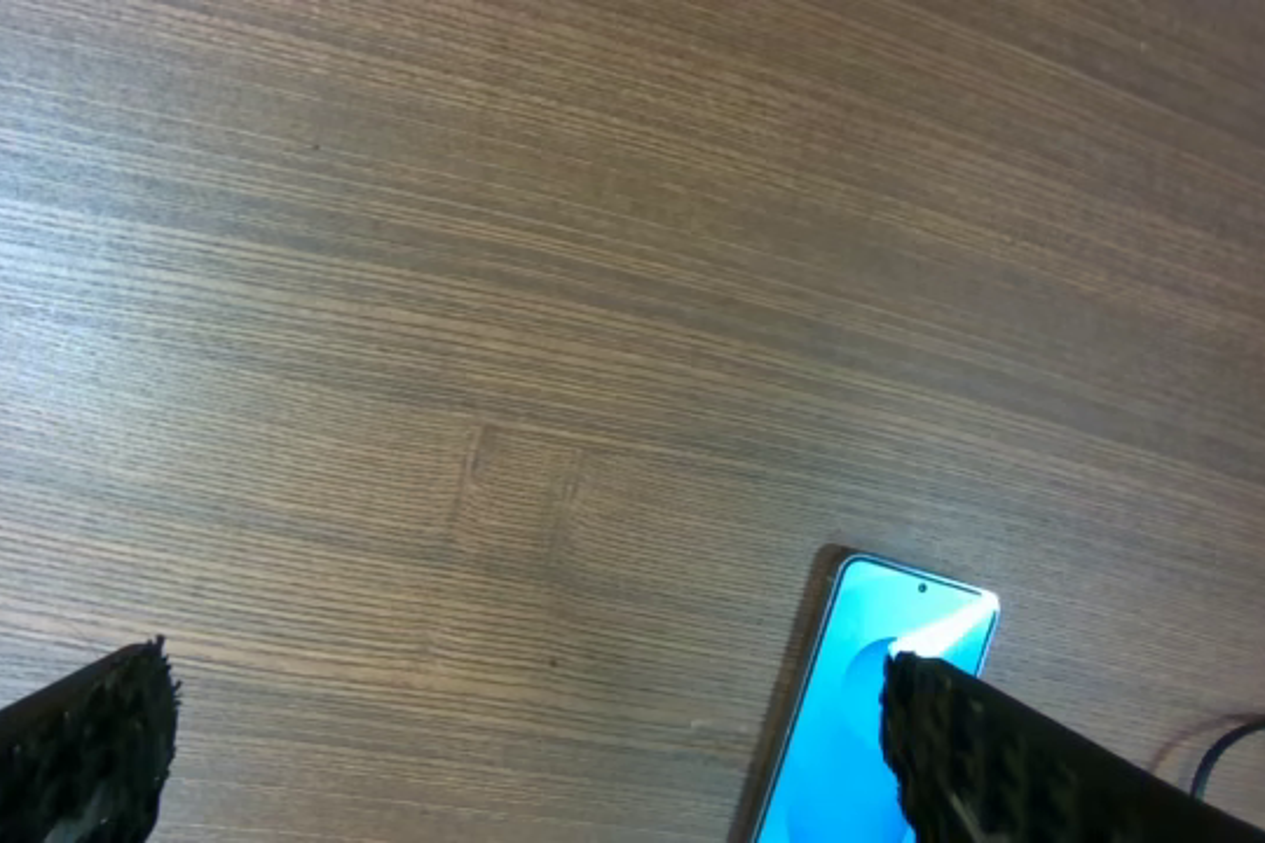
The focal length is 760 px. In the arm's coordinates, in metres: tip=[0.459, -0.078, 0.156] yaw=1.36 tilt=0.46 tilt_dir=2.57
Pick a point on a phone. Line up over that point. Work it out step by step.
Phone: pixel (903, 610)
Where the gripper would land: (454, 510)
Gap right in the image ≈ 0.168 m
Gap up in the image ≈ -0.040 m
Image right, in the arm's axes = (cos(yaw), sin(yaw)) = (cos(1.36), sin(1.36)) = (0.209, 0.978)
Image up, in the arm's axes = (-sin(yaw), cos(yaw)) = (-0.978, 0.209)
Move = gap right * image right + gap up * image up = 0.168 * (0.209, 0.978) + (-0.040) * (-0.978, 0.209) = (0.074, 0.156) m
Goal = tip + move = (0.459, -0.078) + (0.074, 0.156) = (0.533, 0.078) m
Length of the move = sqrt(0.074^2 + 0.156^2) = 0.173 m
Lined up before moving (within 0.02 m)? 0.173 >= 0.02, so no
